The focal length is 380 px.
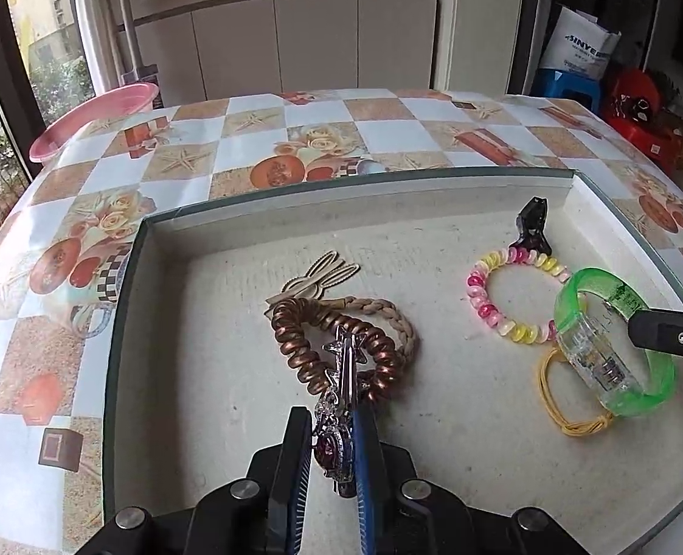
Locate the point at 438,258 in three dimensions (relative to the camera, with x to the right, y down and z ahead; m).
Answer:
(0.054, -0.011, 0.204)

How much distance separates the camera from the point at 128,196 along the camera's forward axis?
0.257m

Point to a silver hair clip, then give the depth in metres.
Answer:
(340, 422), 0.123 metres

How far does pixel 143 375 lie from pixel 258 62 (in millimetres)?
1367

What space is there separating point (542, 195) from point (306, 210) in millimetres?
165

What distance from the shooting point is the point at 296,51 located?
1.192 meters

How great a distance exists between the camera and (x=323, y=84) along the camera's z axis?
1309mm

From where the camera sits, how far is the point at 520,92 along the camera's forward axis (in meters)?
1.249

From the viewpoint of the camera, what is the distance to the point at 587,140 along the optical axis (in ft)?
1.136

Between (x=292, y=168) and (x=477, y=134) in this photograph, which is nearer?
(x=292, y=168)

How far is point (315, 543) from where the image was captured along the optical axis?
0.108 metres

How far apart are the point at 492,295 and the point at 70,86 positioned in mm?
1552

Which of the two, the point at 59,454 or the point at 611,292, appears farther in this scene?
the point at 611,292

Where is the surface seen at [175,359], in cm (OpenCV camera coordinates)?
(-7.8, 3.7, 16.1)

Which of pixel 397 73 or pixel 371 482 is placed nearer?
pixel 371 482

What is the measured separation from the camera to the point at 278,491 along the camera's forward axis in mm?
69

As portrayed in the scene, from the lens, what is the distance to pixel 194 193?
0.260 metres

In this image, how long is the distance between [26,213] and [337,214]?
279mm
